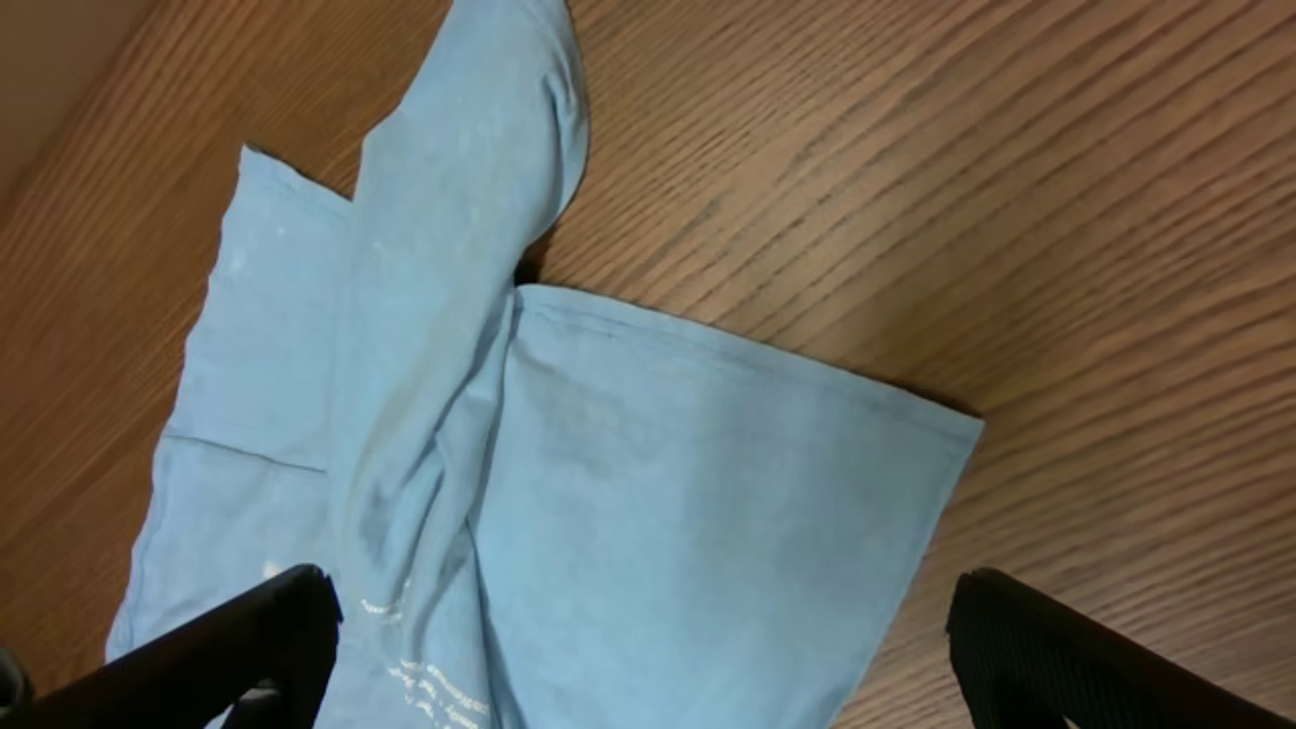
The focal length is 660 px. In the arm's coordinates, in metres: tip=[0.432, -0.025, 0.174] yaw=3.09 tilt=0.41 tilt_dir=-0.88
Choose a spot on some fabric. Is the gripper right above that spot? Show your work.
Fabric: pixel (610, 505)
Going straight down, the gripper lands at: (770, 392)
Offset right in the picture ≈ -0.069 m
Offset up in the picture ≈ -0.055 m
Picture right, in the arm's axes = (cos(yaw), sin(yaw)) = (cos(3.09), sin(3.09)) = (-0.999, 0.052)
Picture up, in the arm's axes = (-sin(yaw), cos(yaw)) = (-0.052, -0.999)
Move = offset right * picture right + offset up * picture up = -0.069 * (-0.999, 0.052) + (-0.055) * (-0.052, -0.999) = (0.072, 0.051) m
New position = tip + move = (0.432, -0.025) + (0.072, 0.051) = (0.504, 0.026) m
Distance to move = sqrt(0.072^2 + 0.051^2) = 0.088 m
Lined up (within 0.02 m)? 0.088 >= 0.02, so no
